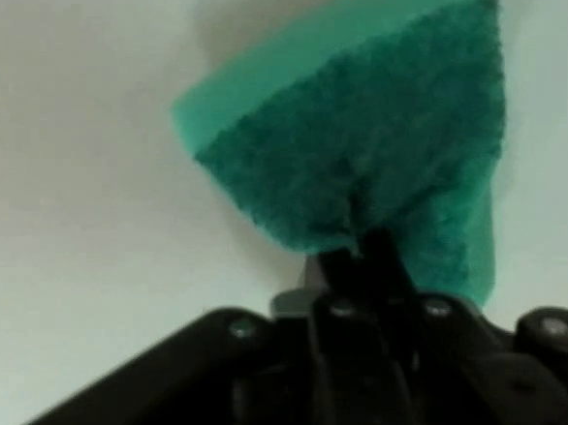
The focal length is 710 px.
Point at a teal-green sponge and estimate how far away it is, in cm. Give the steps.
Location: (395, 111)
Endpoints: (175, 105), (505, 131)
Size in pixels = √((505 - 175)² + (131 - 105)²) = 331 px
Real size ≈ 6.9 cm
Distance from the camera = focal length · real size / size in pixels = 710 · 6.9 / 331 = 14.8 cm
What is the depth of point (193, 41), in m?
0.151
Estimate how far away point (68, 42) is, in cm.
14.6
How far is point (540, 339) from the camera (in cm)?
11.7
